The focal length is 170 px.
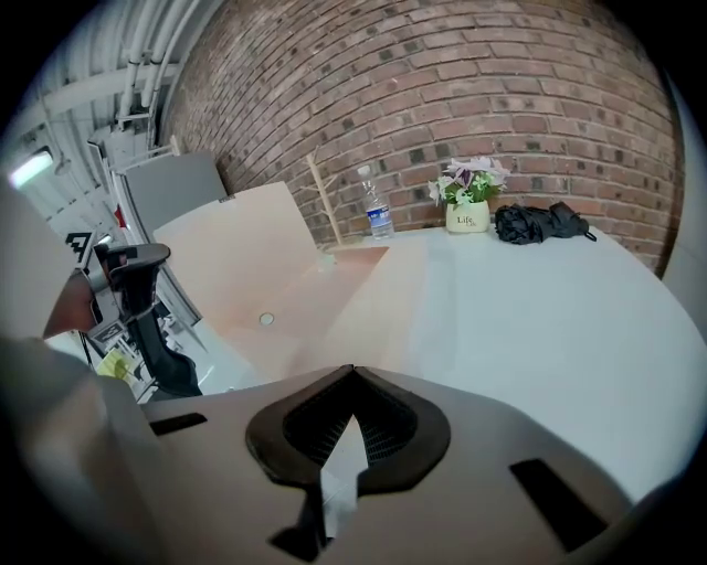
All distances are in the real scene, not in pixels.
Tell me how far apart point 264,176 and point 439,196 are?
2.563 ft

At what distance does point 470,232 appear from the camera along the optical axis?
38.3cm

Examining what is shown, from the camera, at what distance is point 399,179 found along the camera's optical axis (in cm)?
47.8

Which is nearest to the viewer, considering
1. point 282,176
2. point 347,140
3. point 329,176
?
point 347,140

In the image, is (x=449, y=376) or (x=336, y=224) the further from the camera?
(x=336, y=224)

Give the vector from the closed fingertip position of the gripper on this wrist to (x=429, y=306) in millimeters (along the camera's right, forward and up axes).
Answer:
(122, 130, 20)

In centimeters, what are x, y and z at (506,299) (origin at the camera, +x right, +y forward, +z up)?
(22.0, 18.8, -2.2)

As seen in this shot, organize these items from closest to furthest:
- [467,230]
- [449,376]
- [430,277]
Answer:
[449,376] < [430,277] < [467,230]

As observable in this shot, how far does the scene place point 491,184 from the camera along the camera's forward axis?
300 mm

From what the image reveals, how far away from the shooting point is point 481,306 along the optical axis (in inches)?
7.82

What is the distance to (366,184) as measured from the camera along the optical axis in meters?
0.403

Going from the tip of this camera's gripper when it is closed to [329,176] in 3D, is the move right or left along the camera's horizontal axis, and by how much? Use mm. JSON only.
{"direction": "left", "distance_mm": 81}

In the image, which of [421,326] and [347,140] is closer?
[421,326]

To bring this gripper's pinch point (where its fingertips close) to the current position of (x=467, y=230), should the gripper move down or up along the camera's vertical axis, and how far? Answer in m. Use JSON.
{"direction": "up", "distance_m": 0.199}

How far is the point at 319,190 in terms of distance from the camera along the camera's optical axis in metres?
0.519

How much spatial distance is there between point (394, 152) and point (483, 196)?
29.4cm

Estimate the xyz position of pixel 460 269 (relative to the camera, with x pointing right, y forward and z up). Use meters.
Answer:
(0.201, 0.280, 0.028)

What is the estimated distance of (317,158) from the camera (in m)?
0.538

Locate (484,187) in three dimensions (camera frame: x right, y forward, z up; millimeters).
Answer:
(314, 302, 234)

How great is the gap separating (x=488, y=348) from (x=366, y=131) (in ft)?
2.089

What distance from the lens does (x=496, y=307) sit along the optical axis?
0.186 meters

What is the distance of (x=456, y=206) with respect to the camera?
0.367m

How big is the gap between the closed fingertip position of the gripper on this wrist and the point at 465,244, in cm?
39.5

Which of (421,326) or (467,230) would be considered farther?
(467,230)

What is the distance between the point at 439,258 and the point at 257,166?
2.958 ft

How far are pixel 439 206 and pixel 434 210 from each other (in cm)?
1.8

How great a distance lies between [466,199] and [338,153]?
450mm
